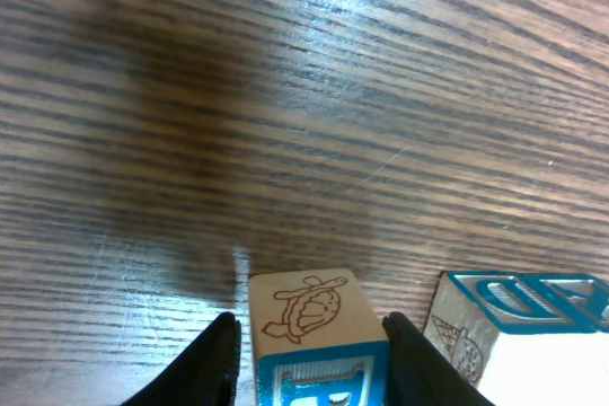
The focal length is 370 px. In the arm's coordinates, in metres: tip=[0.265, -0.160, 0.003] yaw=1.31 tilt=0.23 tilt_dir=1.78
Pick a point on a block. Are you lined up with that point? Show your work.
Block: at (320, 344)
Spot straight below the gripper: (302, 333)
Offset right in the picture ≈ 0.000 m
Offset up in the picture ≈ 0.010 m (as if seen from straight overhead; perspective puts the point's pixel below the landing spot)
Picture right, in the arm's axes = (cos(yaw), sin(yaw)) = (cos(1.31), sin(1.31)) = (0.258, 0.966)
Picture up, in the arm's axes = (-sin(yaw), cos(yaw)) = (-0.966, 0.258)
Move = offset right × picture right + offset up × picture up = 0.000 × (0.258, 0.966) + 0.010 × (-0.966, 0.258) = (-0.010, 0.003) m
Goal = tip + move = (0.265, -0.160) + (-0.010, 0.003) = (0.255, -0.157) m
Distance to move = √((-0.010)² + 0.003²) = 0.010 m
Lined up (within 0.02 m)? 0.010 < 0.02, so yes
